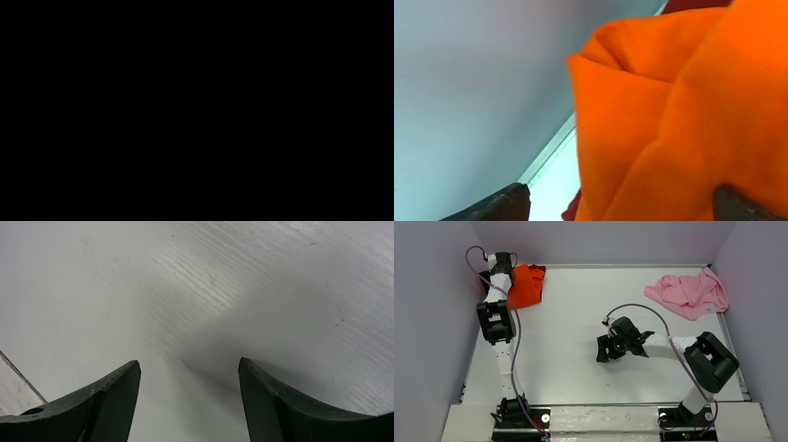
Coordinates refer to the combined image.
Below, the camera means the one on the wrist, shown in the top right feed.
From the hand's current position, the orange t-shirt at (779,92) is to the right.
